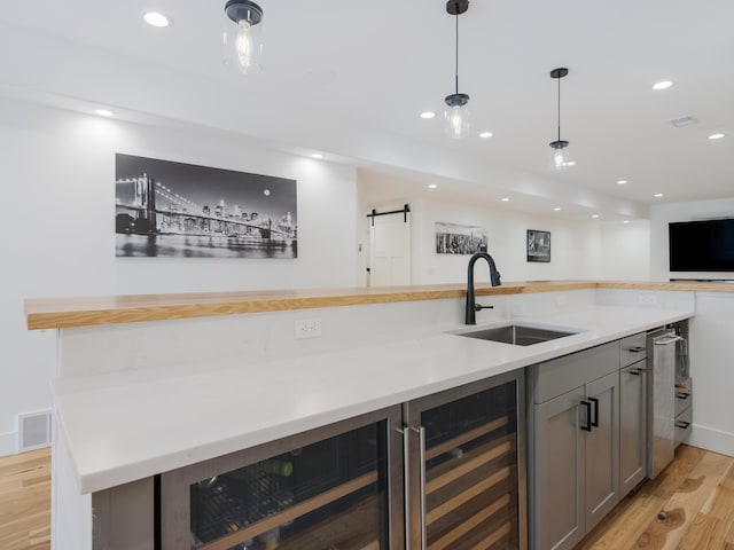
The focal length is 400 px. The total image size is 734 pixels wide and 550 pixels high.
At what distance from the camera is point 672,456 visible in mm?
2396

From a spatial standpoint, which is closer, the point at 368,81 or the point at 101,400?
the point at 101,400

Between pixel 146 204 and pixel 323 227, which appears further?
pixel 323 227

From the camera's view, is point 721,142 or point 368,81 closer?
point 368,81

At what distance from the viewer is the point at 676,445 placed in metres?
2.48

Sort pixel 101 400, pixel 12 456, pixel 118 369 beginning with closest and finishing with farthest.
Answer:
1. pixel 101 400
2. pixel 118 369
3. pixel 12 456

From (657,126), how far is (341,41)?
317cm

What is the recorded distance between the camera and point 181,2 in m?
2.06

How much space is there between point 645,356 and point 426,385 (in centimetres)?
165

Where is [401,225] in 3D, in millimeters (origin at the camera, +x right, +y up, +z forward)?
(581, 828, 6719)

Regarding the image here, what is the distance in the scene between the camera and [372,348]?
1.59 m

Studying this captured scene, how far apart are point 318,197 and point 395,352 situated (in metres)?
2.53

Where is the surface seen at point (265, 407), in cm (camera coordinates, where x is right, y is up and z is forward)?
(-23, -30, 92)

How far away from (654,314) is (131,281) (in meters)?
3.47

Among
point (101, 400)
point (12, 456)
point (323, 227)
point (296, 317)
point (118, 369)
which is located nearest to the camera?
point (101, 400)

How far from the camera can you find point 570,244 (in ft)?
29.7

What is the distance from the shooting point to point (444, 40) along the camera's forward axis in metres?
2.38

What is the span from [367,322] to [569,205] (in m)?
5.95

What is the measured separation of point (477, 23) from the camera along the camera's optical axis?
2.22 metres

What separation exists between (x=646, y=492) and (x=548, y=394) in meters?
1.26

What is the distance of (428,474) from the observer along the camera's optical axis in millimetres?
1181

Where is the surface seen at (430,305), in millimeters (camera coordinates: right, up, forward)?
(307, -146, 1950)

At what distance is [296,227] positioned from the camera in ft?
11.8
